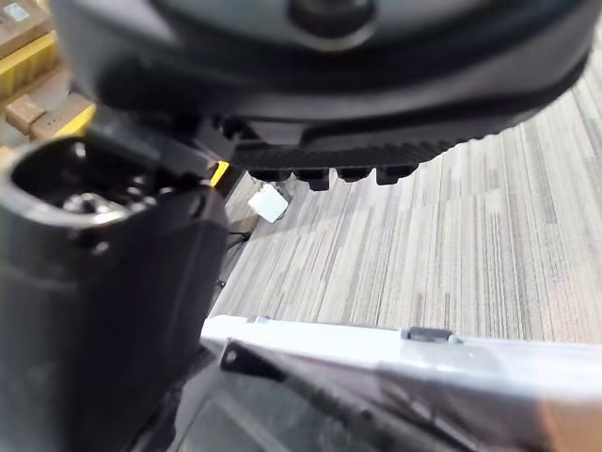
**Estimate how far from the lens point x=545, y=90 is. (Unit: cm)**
Close to 5.1cm.

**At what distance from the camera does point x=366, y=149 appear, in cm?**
The camera is 6.9cm from point x=366, y=149.

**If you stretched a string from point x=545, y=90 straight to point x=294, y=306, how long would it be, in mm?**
Just about 1053mm.

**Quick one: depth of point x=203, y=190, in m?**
It's about 0.067m away.

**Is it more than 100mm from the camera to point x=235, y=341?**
yes

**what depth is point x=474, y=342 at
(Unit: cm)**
Somewhere near 16.6cm.

